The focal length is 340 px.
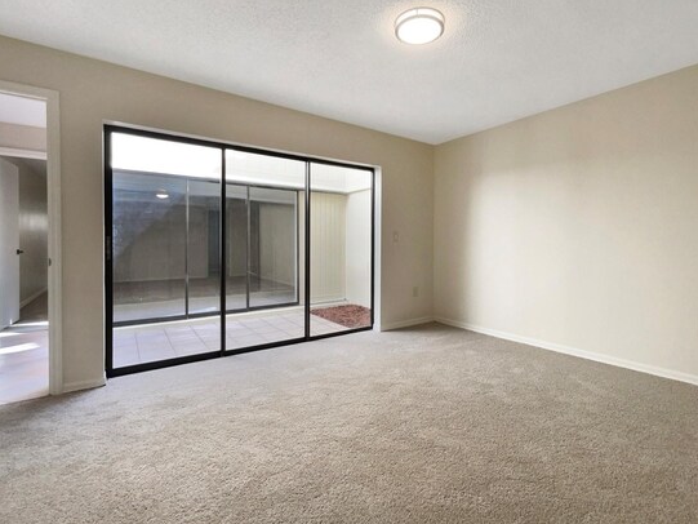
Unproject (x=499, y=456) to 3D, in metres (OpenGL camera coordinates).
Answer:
(0.81, -1.03, -1.81)

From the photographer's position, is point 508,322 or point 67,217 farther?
point 508,322

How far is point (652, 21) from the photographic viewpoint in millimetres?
1963

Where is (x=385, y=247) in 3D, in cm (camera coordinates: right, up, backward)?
(49, 20, -439)

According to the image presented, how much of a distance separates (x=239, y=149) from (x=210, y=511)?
3001mm

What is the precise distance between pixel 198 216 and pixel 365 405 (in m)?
2.84

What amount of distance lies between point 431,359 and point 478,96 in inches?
102

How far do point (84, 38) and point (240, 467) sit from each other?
298 centimetres

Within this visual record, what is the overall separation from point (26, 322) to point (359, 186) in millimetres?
5073

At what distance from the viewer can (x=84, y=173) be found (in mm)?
2741

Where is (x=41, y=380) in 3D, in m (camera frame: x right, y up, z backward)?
(-2.50, -0.95, -3.00)

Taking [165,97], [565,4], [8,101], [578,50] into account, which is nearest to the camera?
[565,4]

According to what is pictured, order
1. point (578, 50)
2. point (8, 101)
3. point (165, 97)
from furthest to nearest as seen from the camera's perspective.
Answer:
point (8, 101) → point (165, 97) → point (578, 50)

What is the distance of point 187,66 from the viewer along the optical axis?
2781mm

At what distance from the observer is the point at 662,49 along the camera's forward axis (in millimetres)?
2258

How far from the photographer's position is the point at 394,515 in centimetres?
146

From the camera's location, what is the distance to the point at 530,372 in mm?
2924

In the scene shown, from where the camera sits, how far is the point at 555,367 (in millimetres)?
3022

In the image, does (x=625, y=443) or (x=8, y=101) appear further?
(x=8, y=101)

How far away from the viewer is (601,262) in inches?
121

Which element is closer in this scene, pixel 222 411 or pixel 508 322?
pixel 222 411

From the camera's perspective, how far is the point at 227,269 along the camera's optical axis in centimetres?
384

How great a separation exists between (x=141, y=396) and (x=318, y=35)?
2.89m
